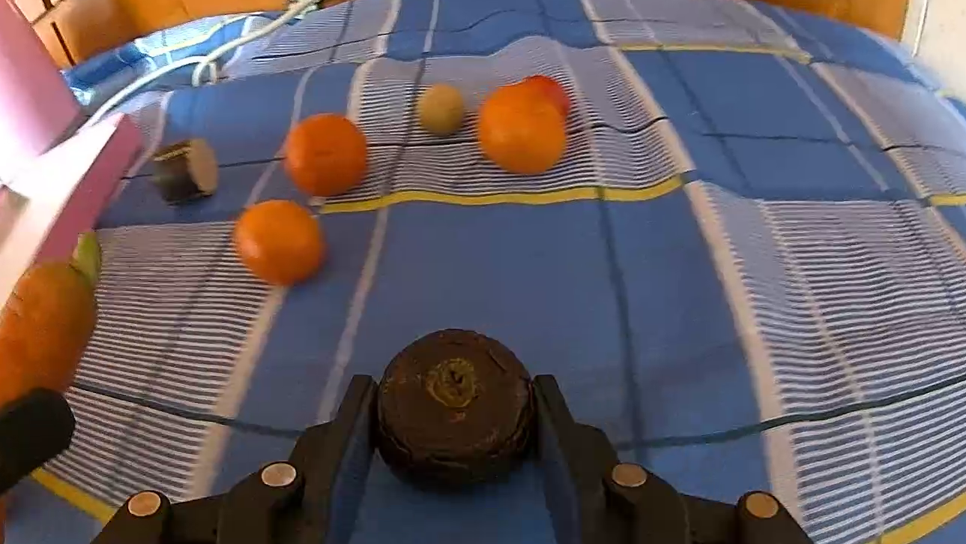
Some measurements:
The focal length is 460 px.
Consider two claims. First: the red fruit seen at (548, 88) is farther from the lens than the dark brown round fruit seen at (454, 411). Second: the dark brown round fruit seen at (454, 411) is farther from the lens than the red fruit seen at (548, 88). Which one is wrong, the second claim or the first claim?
the second claim
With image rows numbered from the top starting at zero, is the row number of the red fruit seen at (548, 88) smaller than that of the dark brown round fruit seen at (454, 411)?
yes
